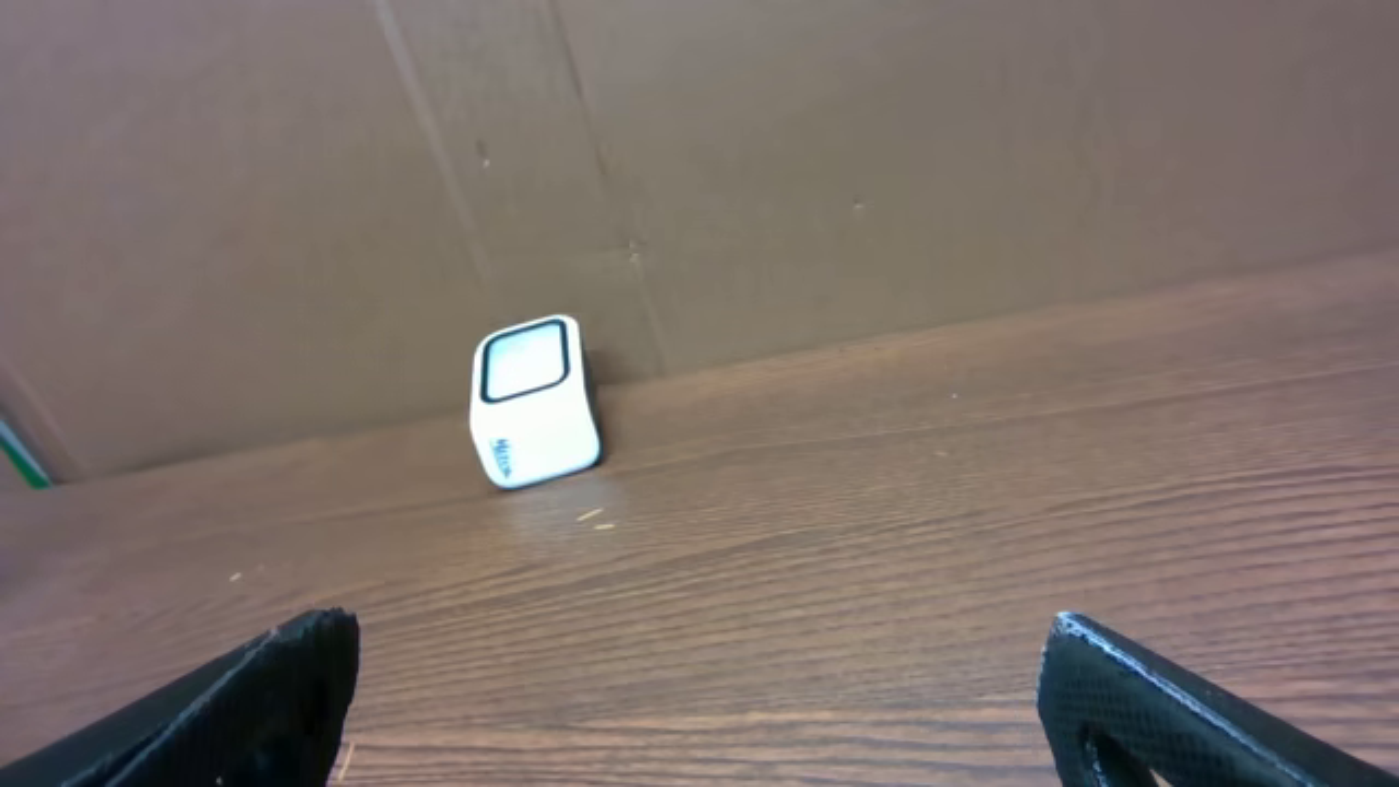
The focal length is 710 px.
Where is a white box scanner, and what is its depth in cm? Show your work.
Location: (536, 436)
Edges: (472, 413), (590, 391)
Apparent size = √((590 - 472)² + (413 - 391)²) = 120 px
Real size ≈ 9.2 cm
Depth = focal length · real size / apparent size = 710 · 9.2 / 120 = 54.4 cm
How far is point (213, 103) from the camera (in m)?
0.624
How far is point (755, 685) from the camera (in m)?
0.323
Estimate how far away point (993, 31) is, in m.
0.508
